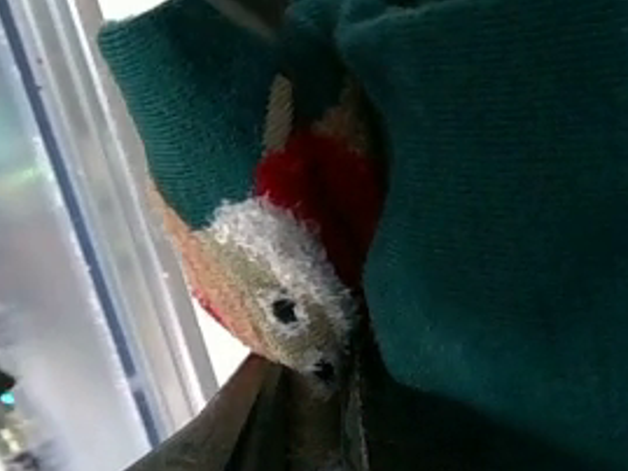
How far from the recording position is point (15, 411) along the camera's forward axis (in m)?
0.812

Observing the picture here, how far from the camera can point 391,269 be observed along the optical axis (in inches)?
4.54

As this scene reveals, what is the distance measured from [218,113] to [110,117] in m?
0.144

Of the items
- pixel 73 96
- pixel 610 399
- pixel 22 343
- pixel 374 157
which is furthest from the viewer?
pixel 22 343

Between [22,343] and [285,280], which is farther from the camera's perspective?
[22,343]

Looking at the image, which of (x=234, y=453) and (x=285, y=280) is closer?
(x=234, y=453)

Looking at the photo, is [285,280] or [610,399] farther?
[285,280]

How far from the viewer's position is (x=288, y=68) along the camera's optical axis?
120 mm

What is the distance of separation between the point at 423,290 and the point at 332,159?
2.4cm

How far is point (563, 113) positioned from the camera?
0.289ft

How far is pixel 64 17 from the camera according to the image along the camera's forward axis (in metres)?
0.258

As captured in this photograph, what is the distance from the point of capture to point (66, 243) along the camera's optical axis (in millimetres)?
339

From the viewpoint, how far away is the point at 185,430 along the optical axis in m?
0.105

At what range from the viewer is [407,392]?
0.387ft

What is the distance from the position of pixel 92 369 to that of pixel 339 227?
0.307m

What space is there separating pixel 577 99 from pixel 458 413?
44 mm

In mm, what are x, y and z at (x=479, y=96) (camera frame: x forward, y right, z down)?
(95, 17, -14)

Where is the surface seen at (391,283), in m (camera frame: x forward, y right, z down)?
(0.116, 0.010, 0.006)

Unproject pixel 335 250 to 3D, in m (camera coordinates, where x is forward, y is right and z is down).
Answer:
(0.126, 0.003, 0.002)

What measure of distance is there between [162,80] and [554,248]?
56 millimetres

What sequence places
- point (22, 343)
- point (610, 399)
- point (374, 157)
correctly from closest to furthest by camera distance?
point (610, 399) < point (374, 157) < point (22, 343)

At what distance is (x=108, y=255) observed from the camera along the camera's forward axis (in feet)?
1.012
